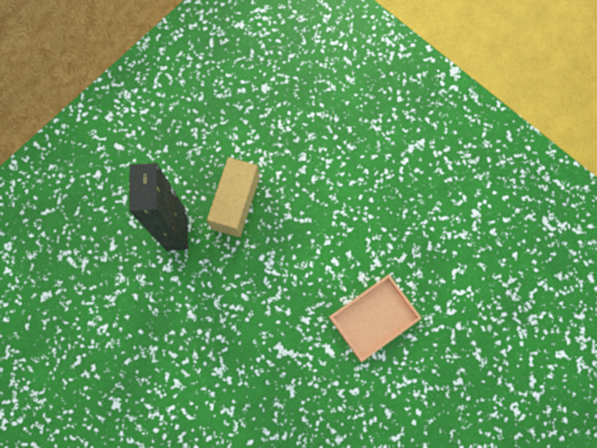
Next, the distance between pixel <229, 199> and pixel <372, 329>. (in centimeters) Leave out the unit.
21.9
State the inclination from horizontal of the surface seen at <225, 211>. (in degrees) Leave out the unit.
0
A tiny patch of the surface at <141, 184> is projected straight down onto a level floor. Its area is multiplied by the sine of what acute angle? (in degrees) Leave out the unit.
90
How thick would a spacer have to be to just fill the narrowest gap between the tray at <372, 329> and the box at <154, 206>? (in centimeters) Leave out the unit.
18.2
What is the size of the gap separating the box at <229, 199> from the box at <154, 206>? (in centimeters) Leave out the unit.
2.8
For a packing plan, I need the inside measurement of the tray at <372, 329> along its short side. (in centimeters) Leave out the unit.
5.5
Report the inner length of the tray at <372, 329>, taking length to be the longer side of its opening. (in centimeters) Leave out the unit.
7.8
